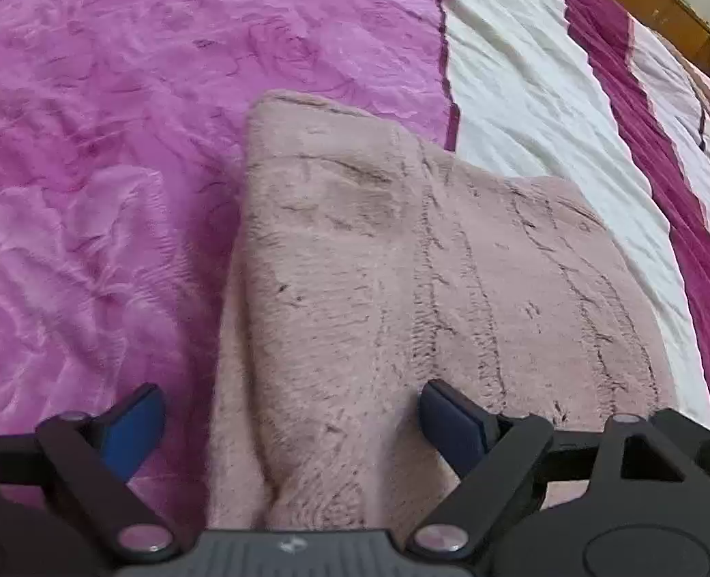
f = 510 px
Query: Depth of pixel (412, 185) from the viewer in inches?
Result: 8.3 in
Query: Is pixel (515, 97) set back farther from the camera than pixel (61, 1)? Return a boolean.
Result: true
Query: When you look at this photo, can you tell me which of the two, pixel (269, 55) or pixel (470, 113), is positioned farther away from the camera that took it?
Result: pixel (470, 113)
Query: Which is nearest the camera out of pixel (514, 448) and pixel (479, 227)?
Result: pixel (514, 448)
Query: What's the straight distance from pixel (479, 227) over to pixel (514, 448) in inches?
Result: 5.9 in
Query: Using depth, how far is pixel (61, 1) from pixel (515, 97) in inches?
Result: 16.1 in
